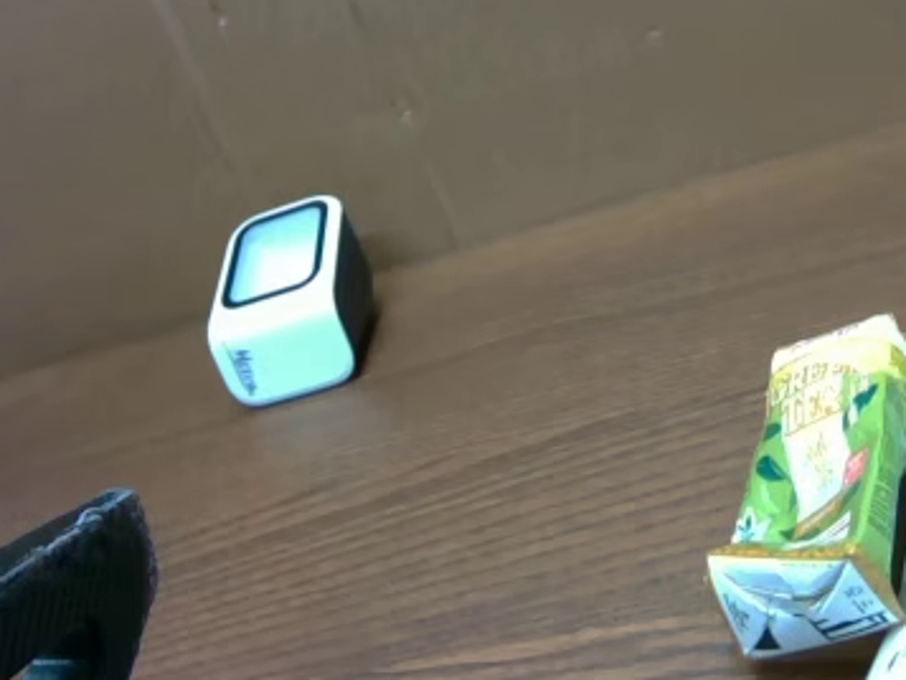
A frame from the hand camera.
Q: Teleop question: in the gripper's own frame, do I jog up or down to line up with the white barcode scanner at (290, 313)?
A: It's down in the gripper's frame.
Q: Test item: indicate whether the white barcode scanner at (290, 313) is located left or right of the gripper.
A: Left.
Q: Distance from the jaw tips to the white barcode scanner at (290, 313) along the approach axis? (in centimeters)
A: Close to 37.1 centimetres.
